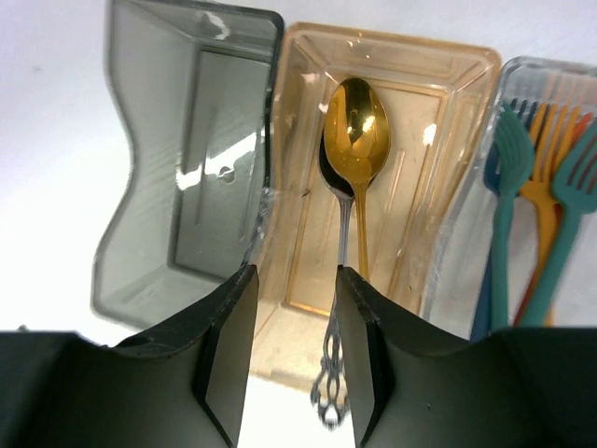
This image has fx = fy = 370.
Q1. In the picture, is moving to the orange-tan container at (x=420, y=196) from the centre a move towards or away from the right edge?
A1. towards

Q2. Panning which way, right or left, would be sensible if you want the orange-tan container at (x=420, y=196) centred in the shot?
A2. right

